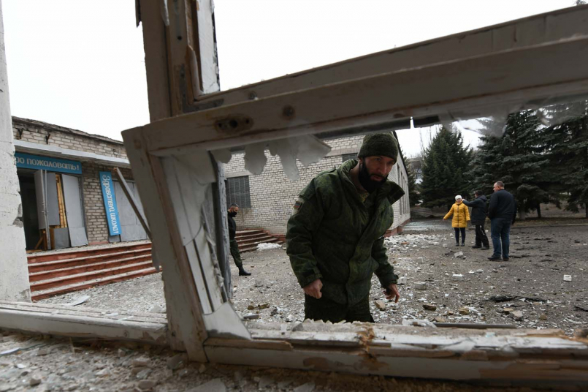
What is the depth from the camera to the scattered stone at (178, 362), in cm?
113.5
